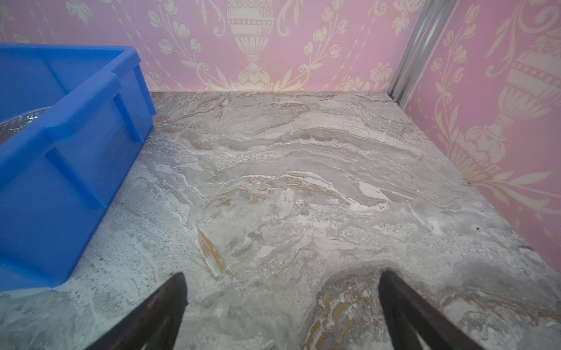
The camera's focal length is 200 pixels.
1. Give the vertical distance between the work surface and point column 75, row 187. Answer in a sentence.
It's 4.9cm up.
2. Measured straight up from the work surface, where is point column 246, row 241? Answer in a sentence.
It's 0.0cm up.
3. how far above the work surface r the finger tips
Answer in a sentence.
The tips are 7.6cm up.
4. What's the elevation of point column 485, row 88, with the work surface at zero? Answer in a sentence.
It's 6.8cm up.
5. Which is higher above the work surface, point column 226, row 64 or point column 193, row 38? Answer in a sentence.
It's point column 193, row 38.
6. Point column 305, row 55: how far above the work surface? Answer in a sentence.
It's 5.3cm up.
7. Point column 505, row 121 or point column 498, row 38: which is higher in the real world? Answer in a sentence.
It's point column 498, row 38.
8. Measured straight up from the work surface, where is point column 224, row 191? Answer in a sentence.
Its height is 0.0cm.
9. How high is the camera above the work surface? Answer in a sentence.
The camera is at 17.9cm.
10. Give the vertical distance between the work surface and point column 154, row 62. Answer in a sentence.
Its height is 3.6cm.
